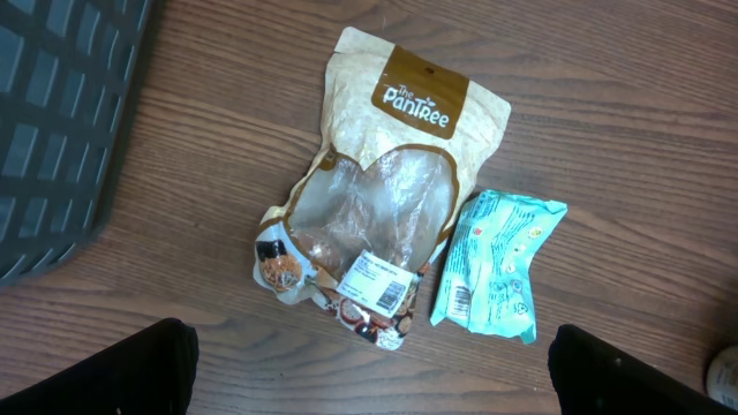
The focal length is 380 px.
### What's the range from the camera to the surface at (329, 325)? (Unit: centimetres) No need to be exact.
31

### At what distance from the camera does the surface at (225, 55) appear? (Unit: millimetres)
303

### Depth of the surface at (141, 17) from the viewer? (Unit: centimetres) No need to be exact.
25

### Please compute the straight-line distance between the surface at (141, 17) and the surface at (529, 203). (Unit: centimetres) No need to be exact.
31

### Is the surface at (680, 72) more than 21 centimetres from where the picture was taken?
yes

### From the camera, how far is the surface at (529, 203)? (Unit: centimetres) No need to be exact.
29

